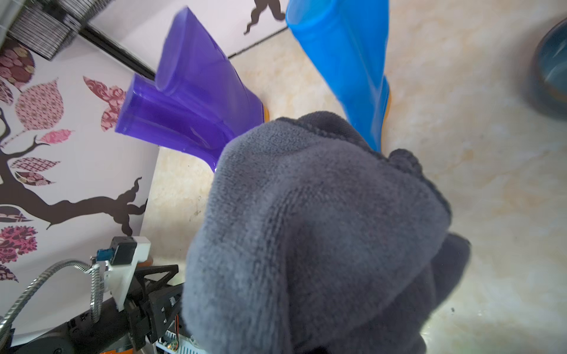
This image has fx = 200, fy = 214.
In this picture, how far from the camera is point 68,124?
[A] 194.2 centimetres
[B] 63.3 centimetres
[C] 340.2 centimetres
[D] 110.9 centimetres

[B]

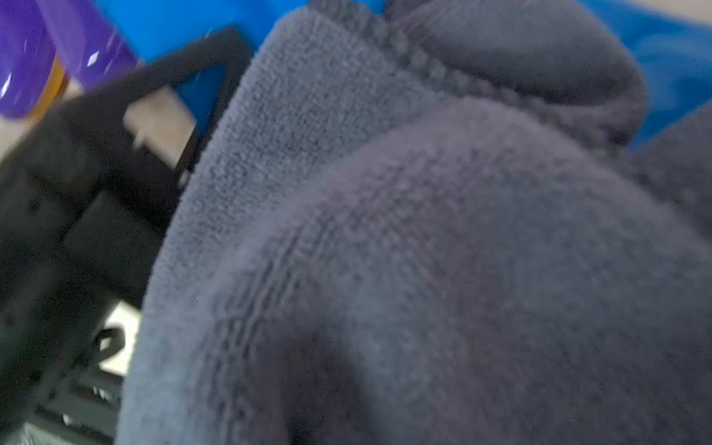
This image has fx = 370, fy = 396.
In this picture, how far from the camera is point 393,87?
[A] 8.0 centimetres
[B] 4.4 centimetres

[A]

